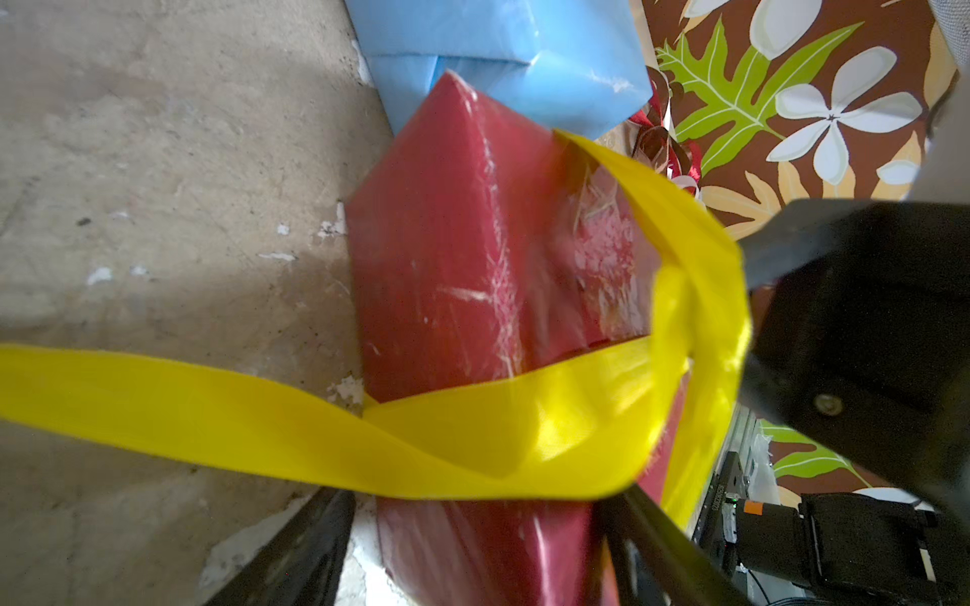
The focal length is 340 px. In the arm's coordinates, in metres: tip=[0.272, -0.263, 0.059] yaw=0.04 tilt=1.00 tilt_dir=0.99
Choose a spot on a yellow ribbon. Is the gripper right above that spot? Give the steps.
Yellow ribbon: at (553, 432)
Where the gripper would land: (482, 491)
Gap right in the picture ≈ -0.006 m (measured parallel to the ground, though from here the point appears right of the landing spot)
Gap up in the picture ≈ 0.016 m
Picture right, in the arm's axes = (cos(yaw), sin(yaw)) = (cos(0.04), sin(0.04)) = (0.999, 0.040)
Picture up, in the arm's axes = (-sin(yaw), cos(yaw)) = (-0.040, 0.999)
Move = gap right × picture right + gap up × picture up = -0.006 × (0.999, 0.040) + 0.016 × (-0.040, 0.999) = (-0.007, 0.016) m
Goal = tip + move = (0.272, -0.263) + (-0.007, 0.016) = (0.265, -0.247) m
Distance to move = √((-0.007)² + 0.016²) = 0.017 m
Lined up (within 0.02 m)? 0.017 < 0.02, so yes
